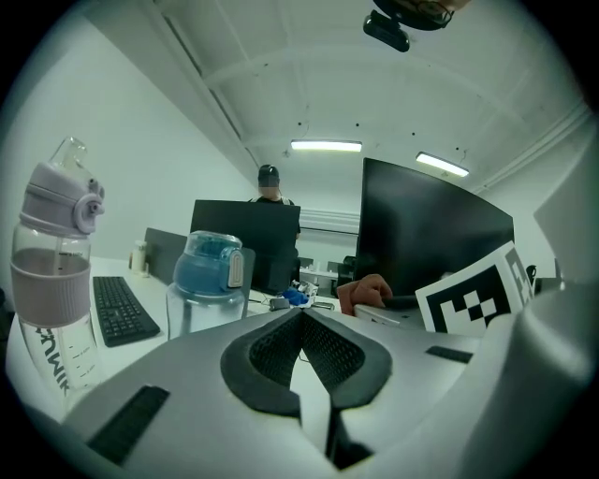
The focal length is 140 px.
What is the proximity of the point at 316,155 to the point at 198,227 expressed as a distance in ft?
9.967

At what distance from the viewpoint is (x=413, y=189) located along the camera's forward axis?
0.234m

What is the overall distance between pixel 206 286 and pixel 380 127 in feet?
10.288

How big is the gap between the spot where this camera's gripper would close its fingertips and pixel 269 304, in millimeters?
629

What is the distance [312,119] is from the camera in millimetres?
2113

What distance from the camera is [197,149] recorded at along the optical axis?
1.593m

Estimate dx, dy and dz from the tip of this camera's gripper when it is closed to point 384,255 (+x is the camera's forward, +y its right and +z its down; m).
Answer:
(0.121, 0.143, -0.022)

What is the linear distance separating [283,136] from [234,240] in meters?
3.130

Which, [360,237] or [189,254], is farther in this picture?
[360,237]

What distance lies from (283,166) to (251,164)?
2.665 feet

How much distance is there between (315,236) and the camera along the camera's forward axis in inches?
146.01

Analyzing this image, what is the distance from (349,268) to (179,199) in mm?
3036

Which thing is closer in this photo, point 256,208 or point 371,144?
point 256,208

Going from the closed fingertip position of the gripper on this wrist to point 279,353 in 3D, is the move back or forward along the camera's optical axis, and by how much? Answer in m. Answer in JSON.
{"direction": "back", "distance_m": 0.032}

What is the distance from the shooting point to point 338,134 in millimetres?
2303

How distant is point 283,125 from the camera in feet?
7.642

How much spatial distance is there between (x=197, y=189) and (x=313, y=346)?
94.02 inches

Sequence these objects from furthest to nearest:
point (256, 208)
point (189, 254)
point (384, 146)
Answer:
point (384, 146), point (256, 208), point (189, 254)

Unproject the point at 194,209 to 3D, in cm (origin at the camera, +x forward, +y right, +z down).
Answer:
(67.2, -59.2, -16.3)

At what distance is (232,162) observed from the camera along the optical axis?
2511mm

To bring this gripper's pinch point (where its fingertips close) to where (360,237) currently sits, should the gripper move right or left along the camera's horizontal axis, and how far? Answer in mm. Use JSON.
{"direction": "right", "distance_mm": 99}

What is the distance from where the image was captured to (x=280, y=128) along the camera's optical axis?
2397 millimetres

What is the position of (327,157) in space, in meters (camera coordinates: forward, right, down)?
(2.911, 0.603, -1.825)

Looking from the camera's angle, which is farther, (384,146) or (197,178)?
(384,146)

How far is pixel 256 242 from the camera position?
600 millimetres

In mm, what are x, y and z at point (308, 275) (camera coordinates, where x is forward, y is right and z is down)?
(2859, 165, 774)

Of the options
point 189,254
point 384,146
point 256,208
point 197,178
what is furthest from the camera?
point 384,146
